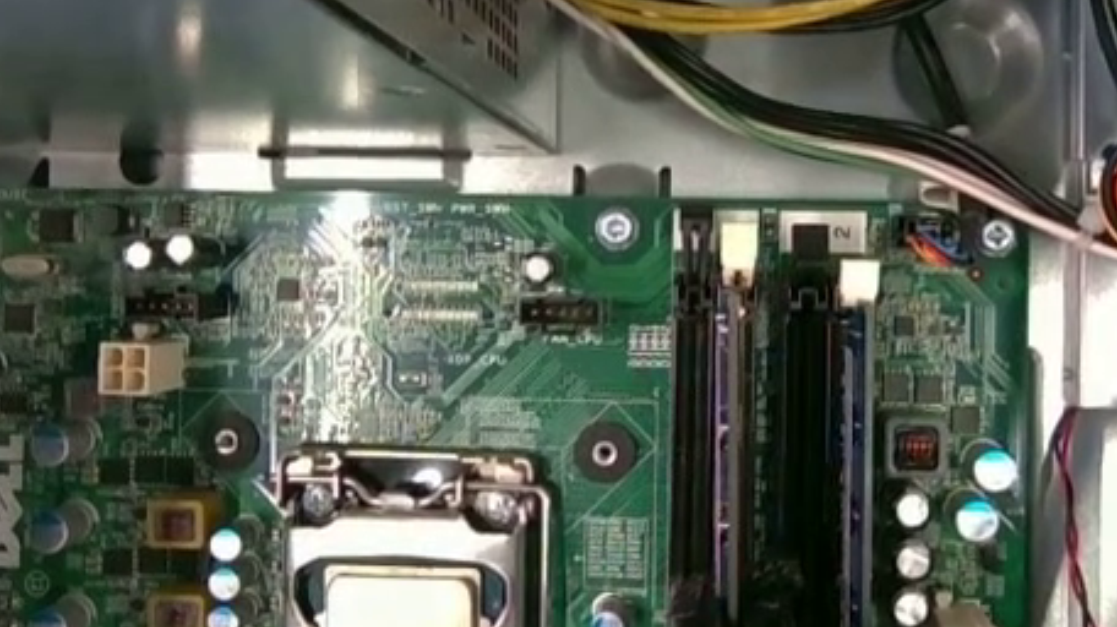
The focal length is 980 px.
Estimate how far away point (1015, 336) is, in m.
0.18
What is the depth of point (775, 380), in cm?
18.1
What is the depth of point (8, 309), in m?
0.19
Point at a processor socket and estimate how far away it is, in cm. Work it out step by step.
Pixel: (417, 559)
Endpoints: (288, 609), (548, 607)
Apparent size = √((548 − 288)² + (609 − 607)²) = 260 px
Physical size ≈ 4.9 cm
Distance = focal length × physical size ÷ apparent size = 980 × 4.9 ÷ 260 = 18.5 cm
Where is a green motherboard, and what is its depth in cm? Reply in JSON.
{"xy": [113, 361], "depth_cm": 18.3}
